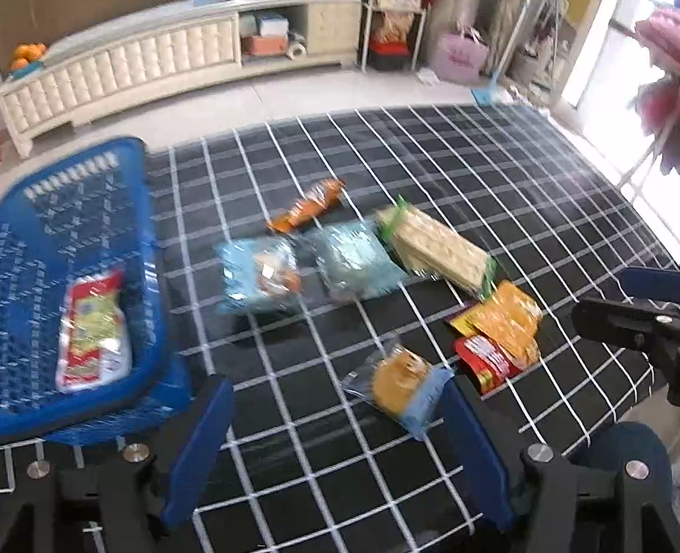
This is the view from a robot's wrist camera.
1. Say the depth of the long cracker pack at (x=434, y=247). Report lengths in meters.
0.348 m.
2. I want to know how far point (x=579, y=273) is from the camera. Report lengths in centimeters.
38.0 cm.
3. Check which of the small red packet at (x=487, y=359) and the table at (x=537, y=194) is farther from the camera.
The table.
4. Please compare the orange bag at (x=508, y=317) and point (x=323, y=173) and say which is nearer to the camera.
The orange bag at (x=508, y=317).
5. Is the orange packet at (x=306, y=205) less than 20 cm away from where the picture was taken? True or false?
False.
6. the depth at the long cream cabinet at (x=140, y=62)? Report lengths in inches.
43.5 in.
